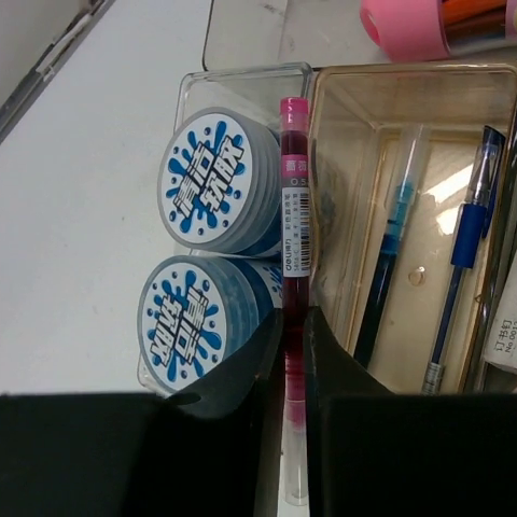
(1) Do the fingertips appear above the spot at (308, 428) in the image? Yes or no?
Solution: Yes
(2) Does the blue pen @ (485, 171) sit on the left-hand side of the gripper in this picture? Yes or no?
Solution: No
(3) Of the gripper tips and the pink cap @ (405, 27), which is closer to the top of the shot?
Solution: The pink cap @ (405, 27)
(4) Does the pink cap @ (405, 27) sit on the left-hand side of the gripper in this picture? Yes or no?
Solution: No
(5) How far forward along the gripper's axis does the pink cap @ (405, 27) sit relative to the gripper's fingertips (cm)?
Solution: 11.6cm
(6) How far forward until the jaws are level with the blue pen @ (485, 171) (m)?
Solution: 0.077m
